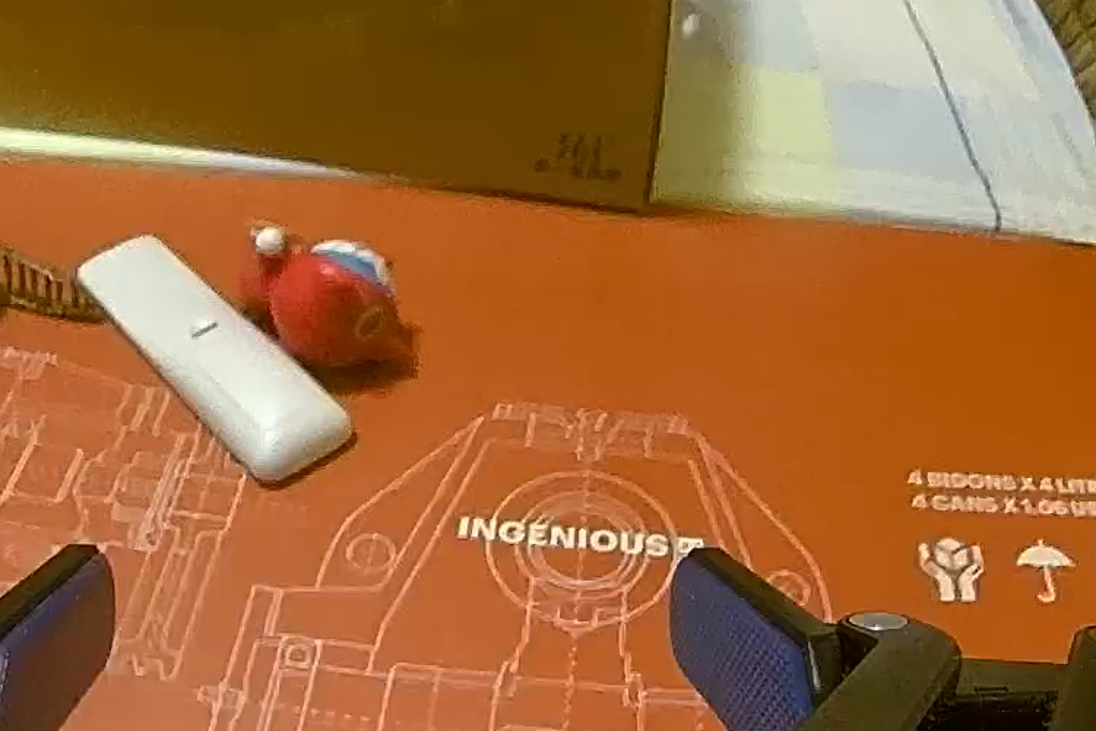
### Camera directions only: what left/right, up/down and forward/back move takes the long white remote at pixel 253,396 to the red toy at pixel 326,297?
2.4 cm right / 3.3 cm up / 0.5 cm forward

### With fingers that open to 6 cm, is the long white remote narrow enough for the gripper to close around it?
yes

